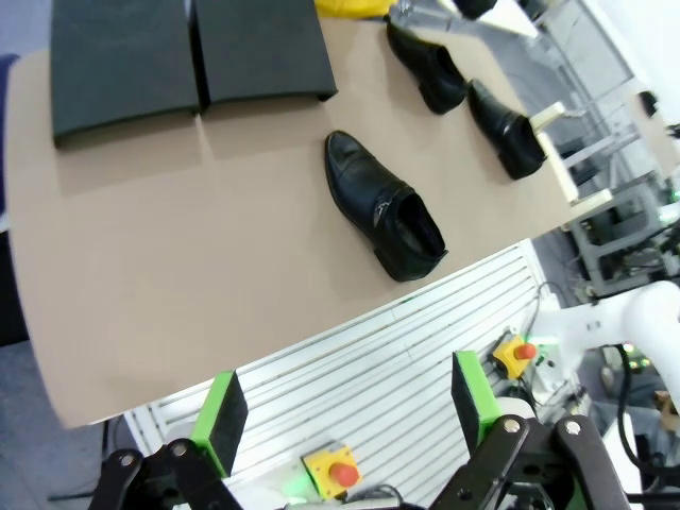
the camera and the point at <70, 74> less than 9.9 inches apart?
No.

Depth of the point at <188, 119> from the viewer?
21.0 inches.

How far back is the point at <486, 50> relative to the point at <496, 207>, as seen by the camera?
7.8 inches.

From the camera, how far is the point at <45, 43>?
46.5 inches.

